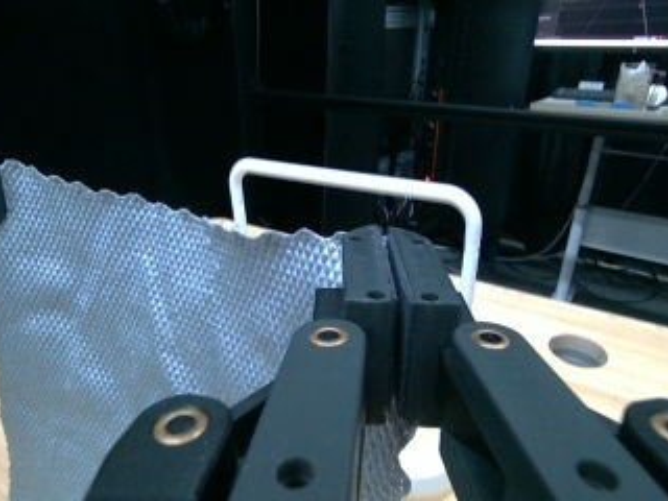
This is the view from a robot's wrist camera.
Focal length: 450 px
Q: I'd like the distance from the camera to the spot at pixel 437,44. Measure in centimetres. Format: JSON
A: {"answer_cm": 191}
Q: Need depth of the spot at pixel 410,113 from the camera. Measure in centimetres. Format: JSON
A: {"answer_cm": 115}
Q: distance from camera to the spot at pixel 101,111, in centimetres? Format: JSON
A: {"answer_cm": 124}
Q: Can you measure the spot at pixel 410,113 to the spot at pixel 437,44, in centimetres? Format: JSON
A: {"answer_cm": 95}
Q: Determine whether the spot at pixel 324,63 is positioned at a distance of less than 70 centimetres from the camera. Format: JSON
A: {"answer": false}
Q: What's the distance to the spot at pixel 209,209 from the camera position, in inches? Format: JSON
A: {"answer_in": 63}
